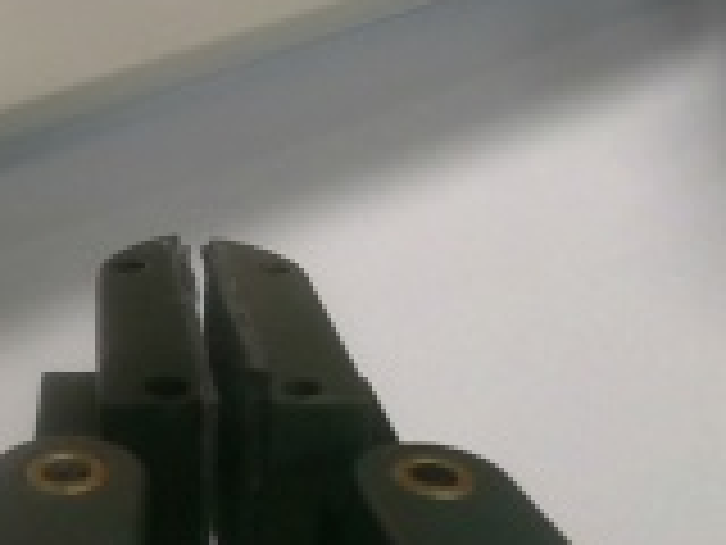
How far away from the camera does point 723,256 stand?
0.27m

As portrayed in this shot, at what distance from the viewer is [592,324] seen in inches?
9.52

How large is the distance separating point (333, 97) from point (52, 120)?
7.6cm

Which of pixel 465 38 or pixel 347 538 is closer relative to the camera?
pixel 347 538

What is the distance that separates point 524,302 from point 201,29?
97 mm

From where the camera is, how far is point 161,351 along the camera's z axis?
0.293 feet

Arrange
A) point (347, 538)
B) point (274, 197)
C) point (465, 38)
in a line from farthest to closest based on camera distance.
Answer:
1. point (465, 38)
2. point (274, 197)
3. point (347, 538)

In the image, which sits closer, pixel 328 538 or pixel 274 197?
pixel 328 538

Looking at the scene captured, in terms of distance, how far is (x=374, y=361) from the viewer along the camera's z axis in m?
0.21

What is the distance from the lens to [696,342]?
0.819ft

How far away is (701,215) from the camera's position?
276 mm

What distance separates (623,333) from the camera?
0.800 ft

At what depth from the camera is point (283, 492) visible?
81 millimetres

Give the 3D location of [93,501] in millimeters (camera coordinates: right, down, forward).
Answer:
(-20, 17, 69)

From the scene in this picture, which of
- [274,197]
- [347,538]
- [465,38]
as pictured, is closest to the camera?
[347,538]

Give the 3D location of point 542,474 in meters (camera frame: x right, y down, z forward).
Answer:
(0.035, 0.042, 0.213)

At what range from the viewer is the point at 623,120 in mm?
287

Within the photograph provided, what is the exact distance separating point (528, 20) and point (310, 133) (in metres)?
0.09

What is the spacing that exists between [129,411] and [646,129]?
0.761ft

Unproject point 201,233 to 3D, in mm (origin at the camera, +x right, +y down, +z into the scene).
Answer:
(-36, -9, 217)

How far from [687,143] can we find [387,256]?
102mm

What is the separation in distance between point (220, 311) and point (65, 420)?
2.1 centimetres

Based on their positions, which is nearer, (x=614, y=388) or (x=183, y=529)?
(x=183, y=529)
